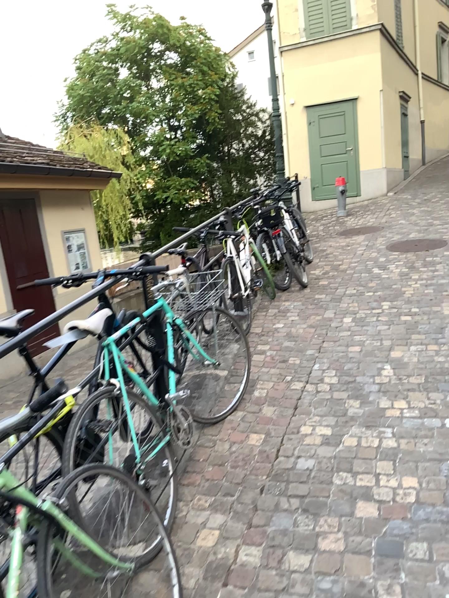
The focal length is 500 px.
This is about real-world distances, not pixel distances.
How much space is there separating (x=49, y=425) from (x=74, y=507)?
298 millimetres

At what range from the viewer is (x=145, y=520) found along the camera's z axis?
208 cm

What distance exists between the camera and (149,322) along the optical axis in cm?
257

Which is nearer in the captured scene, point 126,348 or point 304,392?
point 126,348

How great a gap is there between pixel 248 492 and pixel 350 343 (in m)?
1.82

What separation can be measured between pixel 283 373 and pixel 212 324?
28.3 inches

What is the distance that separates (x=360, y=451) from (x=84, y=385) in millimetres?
1380

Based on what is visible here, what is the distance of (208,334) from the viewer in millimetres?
3113

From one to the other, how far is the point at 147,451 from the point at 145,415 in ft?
0.50

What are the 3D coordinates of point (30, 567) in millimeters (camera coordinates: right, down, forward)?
(-678, 942, 1736)

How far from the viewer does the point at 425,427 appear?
2.59 m

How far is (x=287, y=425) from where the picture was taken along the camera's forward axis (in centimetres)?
279

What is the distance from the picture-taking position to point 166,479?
234cm

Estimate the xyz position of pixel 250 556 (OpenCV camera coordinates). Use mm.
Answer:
(95, 995, 1917)

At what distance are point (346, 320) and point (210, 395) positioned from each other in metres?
1.63

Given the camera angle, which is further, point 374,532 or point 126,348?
point 126,348

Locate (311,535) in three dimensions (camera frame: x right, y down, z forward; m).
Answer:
(0.34, 0.94, 1.97)

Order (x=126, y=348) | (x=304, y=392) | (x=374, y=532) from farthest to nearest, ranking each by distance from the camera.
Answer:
(x=304, y=392), (x=126, y=348), (x=374, y=532)

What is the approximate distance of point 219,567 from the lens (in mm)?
1881

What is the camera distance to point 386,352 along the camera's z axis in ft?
11.6

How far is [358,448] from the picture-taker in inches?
97.6

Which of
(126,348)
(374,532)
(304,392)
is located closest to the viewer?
(374,532)
